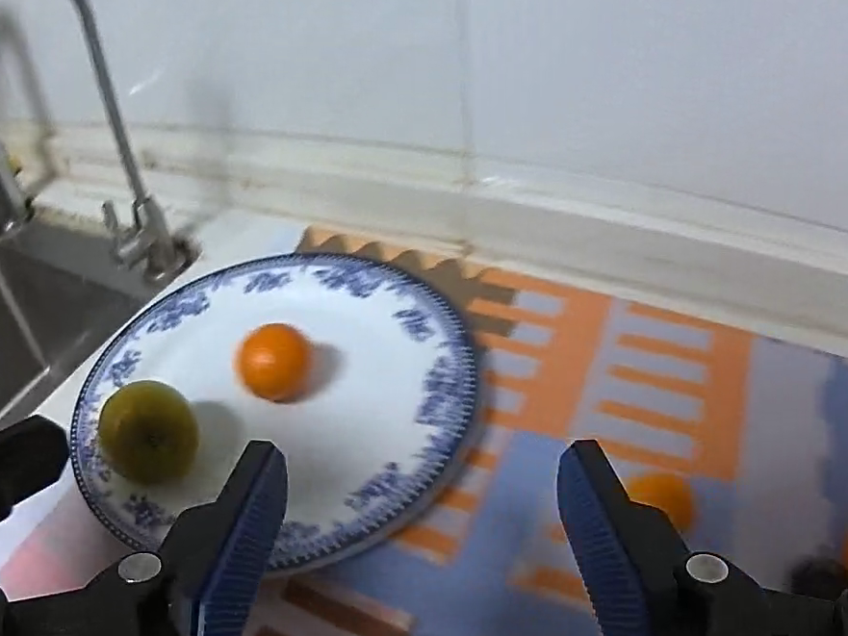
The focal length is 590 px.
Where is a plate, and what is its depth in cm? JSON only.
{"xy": [383, 419], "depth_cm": 27.8}
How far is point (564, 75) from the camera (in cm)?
31.0
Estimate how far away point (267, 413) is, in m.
0.29
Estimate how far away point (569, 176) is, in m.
0.35
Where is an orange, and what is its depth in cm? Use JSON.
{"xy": [276, 353], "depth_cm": 28.0}
